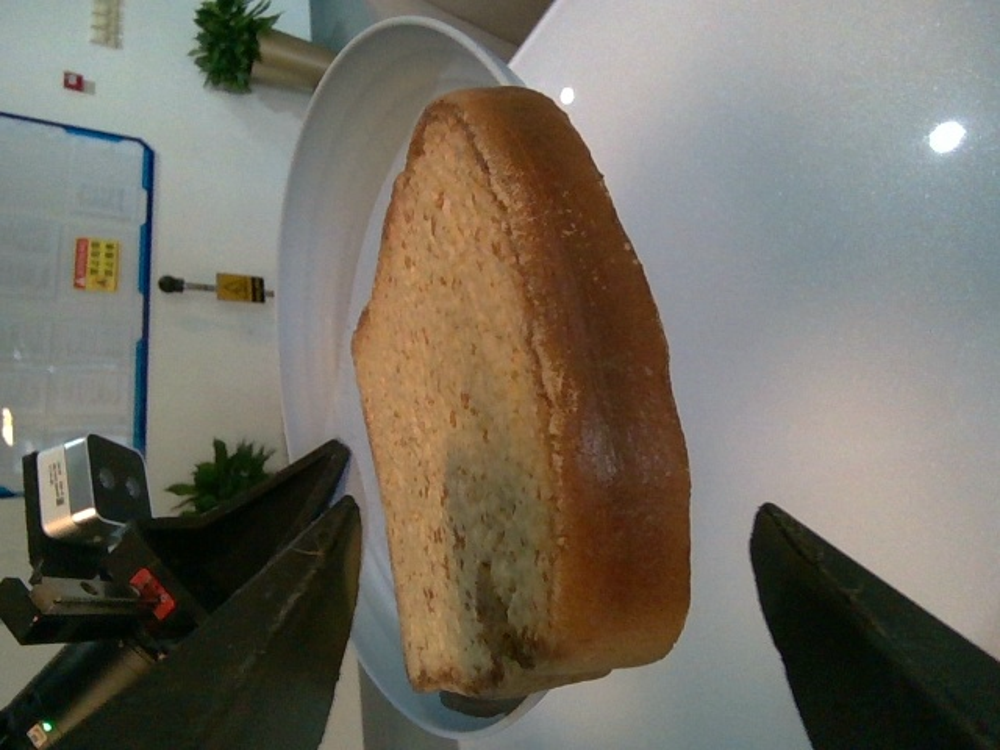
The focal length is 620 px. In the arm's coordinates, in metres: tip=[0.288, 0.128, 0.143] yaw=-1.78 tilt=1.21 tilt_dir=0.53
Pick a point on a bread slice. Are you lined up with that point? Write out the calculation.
Bread slice: pixel (522, 421)
Where the gripper would land if lowered vertically: (548, 521)
Offset right in the image ≈ 0.016 m (measured in the arm's xy plane; from this camera angle, the point appears left of the landing spot)
Offset up in the image ≈ 0.013 m
Image right, in the arm's axes = (cos(yaw), sin(yaw)) = (cos(-1.78), sin(-1.78)) = (-0.208, -0.978)
Image up, in the arm's axes = (-sin(yaw), cos(yaw)) = (0.978, -0.208)
Move = offset right · image right + offset up · image up = 0.016 · (-0.208, -0.978) + 0.013 · (0.978, -0.208) = (0.009, -0.018) m
New position = tip + move = (0.288, 0.128) + (0.009, -0.018) = (0.297, 0.110) m
Length of the move = √(0.009² + (-0.018)²) = 0.02012 m
Lined up (within 0.02 m)? 0.02012 ≥ 0.02, so no
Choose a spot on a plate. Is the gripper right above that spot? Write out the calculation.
Plate: pixel (369, 100)
Where the gripper would land if lowered vertically: (548, 521)
Offset right in the image ≈ -0.090 m
Offset up in the image ≈ 0.135 m
Image right, in the arm's axes = (cos(yaw), sin(yaw)) = (cos(-1.78), sin(-1.78)) = (-0.208, -0.978)
Image up, in the arm's axes = (-sin(yaw), cos(yaw)) = (0.978, -0.208)
Move = offset right · image right + offset up · image up = -0.090 · (-0.208, -0.978) + 0.135 · (0.978, -0.208) = (0.151, 0.060) m
New position = tip + move = (0.288, 0.128) + (0.151, 0.060) = (0.439, 0.188) m
Length of the move = √(0.151² + 0.060²) = 0.162 m
Lined up (within 0.02 m)? 0.162 ≥ 0.02, so no
